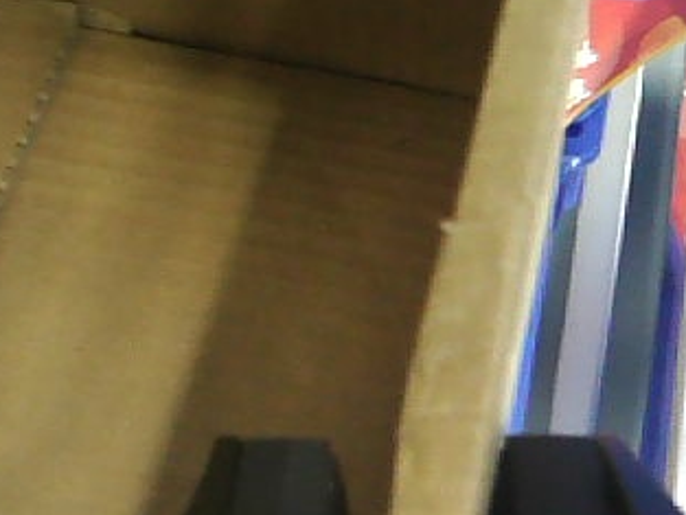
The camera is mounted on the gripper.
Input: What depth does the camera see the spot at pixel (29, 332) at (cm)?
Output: The depth is 29.4 cm.
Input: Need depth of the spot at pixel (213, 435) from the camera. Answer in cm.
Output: Depth: 27.8 cm.
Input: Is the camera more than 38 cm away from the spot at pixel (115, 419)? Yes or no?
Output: No.
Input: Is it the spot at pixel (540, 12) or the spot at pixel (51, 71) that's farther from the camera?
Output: The spot at pixel (51, 71) is deeper.
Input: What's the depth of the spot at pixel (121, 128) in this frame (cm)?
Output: The depth is 31.4 cm.
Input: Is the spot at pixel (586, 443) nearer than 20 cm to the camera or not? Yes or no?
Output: Yes.
